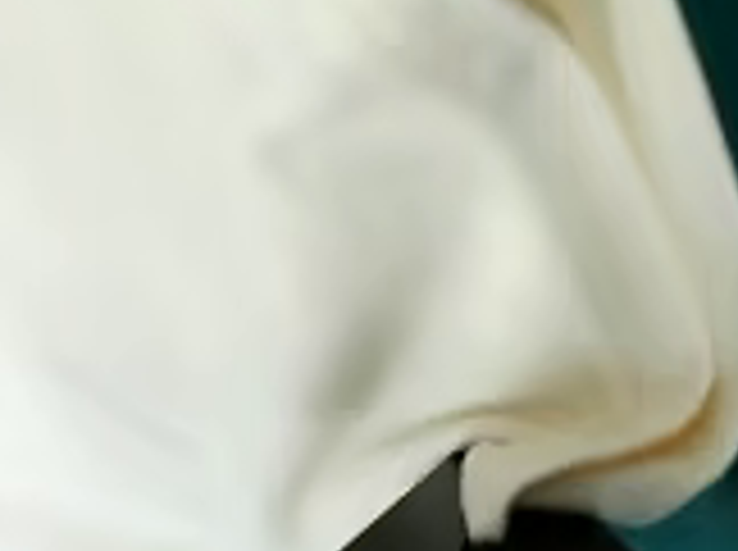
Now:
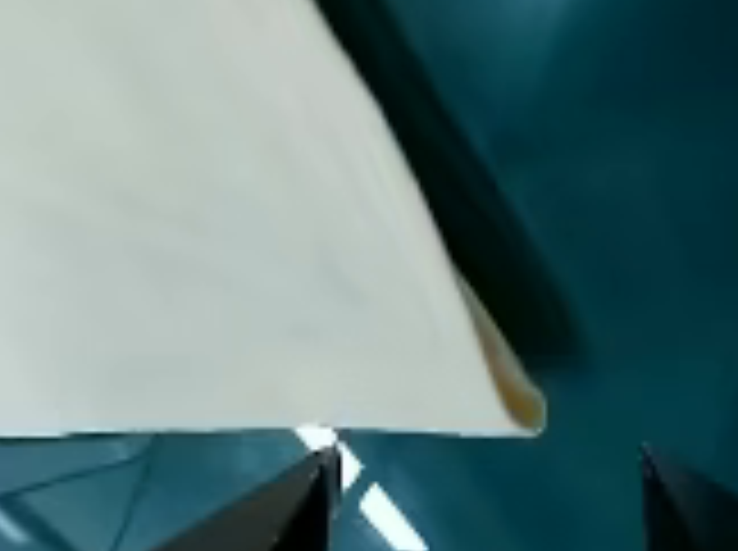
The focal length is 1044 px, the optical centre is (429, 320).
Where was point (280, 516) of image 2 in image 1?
on the gripper
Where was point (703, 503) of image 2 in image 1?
on the gripper
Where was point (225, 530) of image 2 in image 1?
on the gripper
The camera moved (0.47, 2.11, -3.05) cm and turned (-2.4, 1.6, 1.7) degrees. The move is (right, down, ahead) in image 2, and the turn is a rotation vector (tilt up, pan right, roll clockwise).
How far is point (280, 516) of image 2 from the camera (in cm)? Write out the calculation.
Match in image 1: it moves with the camera, so can't triangulate
Estimated depth ~ 13.7 cm
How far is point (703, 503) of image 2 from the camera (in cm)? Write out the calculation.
Match in image 1: it moves with the camera, so can't triangulate
Estimated depth ~ 14.7 cm
